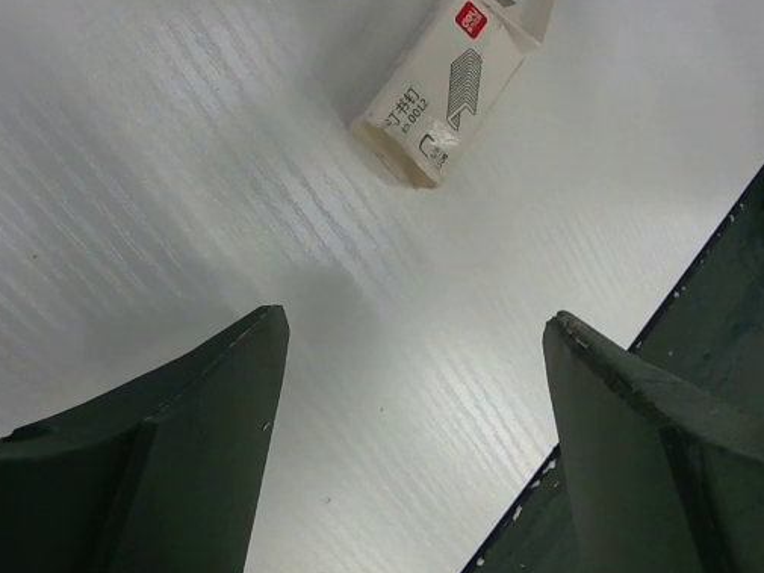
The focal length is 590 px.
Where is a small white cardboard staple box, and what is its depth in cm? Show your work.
Pixel: (456, 67)
Opposite edges: (439, 6), (522, 57)
Size in pixels = √((522 − 439)² + (57 − 6)²) = 97 px
Physical size ≈ 3.0 cm
Distance from the camera = focal length × physical size ÷ size in pixels = 590 × 3.0 ÷ 97 = 18.2 cm
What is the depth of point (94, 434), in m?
0.073
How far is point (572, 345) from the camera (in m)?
0.122
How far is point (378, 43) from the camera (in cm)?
17.3
